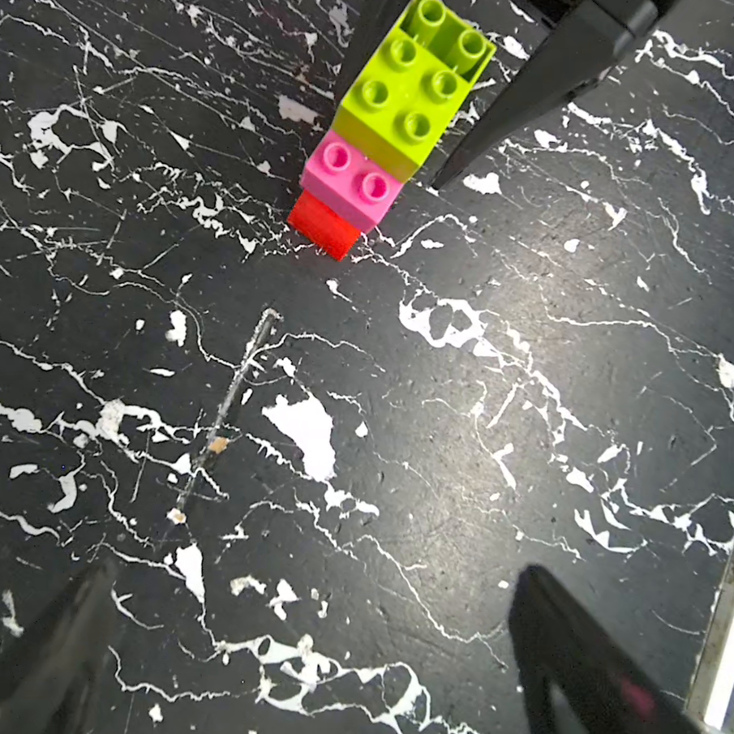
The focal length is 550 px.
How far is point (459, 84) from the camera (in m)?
0.17
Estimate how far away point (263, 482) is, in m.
0.25
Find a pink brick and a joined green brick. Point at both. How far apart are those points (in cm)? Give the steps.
Pink brick: at (343, 177), depth: about 18.9 cm
Joined green brick: at (402, 103), depth: about 17.0 cm
Gap across the image: about 2.5 cm
Depth gap = 18.9 - 17.0 = 1.9 cm
Total distance = sqrt(gap across the image^2 + depth gap^2) = sqrt(2.5^2 + 1.9^2) = 3.1 cm
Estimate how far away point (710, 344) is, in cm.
28.4
